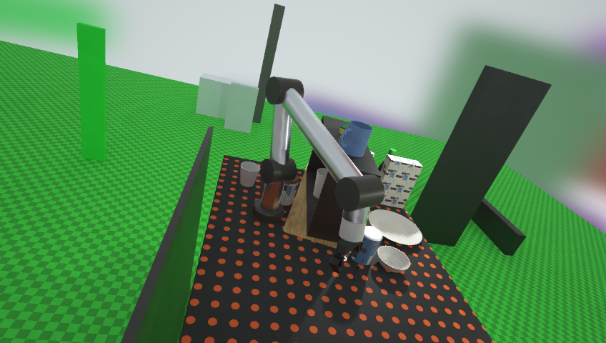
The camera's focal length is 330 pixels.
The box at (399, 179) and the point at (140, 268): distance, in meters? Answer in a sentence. The box at (399, 179) and the point at (140, 268) sit about 1.549 meters from each other.
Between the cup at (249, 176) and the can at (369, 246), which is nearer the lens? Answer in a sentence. The can at (369, 246) and the cup at (249, 176) differ in depth, and the closer of them is the can.
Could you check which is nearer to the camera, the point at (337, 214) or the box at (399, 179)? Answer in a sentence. In this photo, of the point at (337, 214) and the box at (399, 179), the one closer to the camera is the point at (337, 214).
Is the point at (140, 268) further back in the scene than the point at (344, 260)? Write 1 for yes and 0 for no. 1
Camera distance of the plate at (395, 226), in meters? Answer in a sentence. Along the camera's viewing axis, the plate at (395, 226) is 1.312 meters out.
